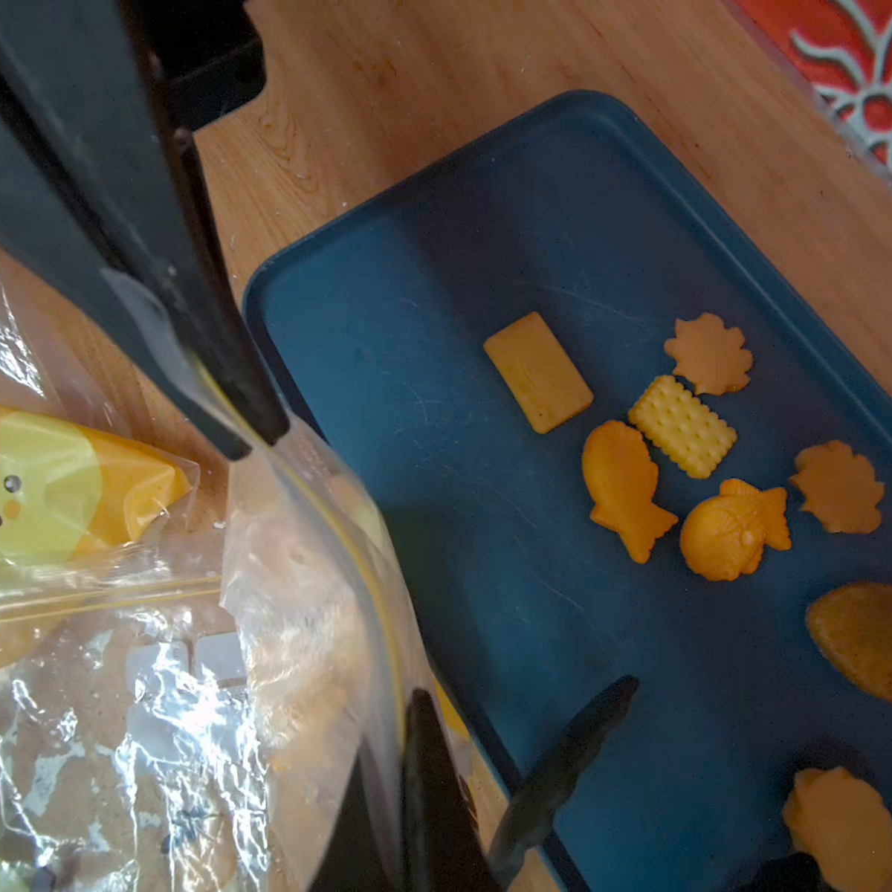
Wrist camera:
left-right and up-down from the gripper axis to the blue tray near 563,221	Right by 9.4 centimetres / up by 6.1 centimetres.
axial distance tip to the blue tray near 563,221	26.0 centimetres.
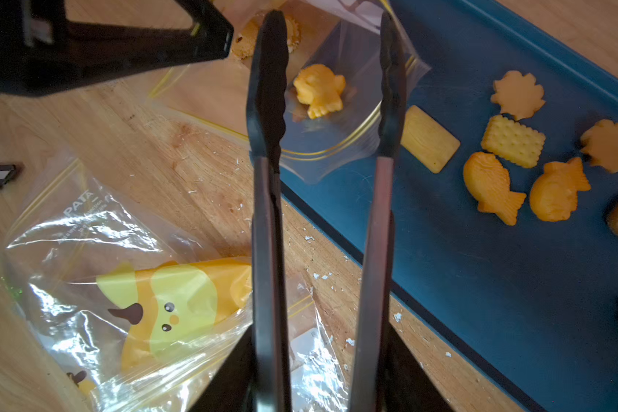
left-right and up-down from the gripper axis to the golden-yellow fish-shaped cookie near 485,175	Right by 14.0 centimetres / up by 0.8 centimetres.
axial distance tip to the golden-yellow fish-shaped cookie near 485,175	13.5 centimetres.
